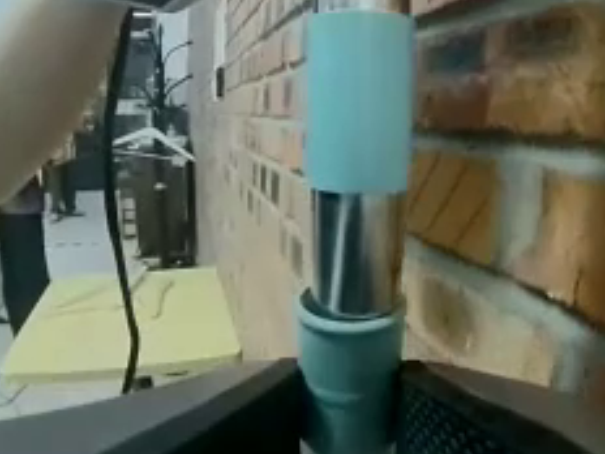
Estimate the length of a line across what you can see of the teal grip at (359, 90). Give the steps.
Physical span ~ 4.0 cm
Endpoints: (359, 11), (359, 194)
Apparent span = 194 - 11 = 183 px
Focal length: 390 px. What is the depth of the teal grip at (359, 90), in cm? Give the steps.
Depth = focal length * physical span / apparent span = 390 * 4.0 / 183 = 8.5 cm
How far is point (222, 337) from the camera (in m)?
1.018
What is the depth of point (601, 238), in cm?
11.8
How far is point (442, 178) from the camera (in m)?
0.199
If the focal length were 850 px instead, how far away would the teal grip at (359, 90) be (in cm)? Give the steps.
Depth = focal length * physical span / apparent span = 850 * 4.0 / 183 = 18.6 cm
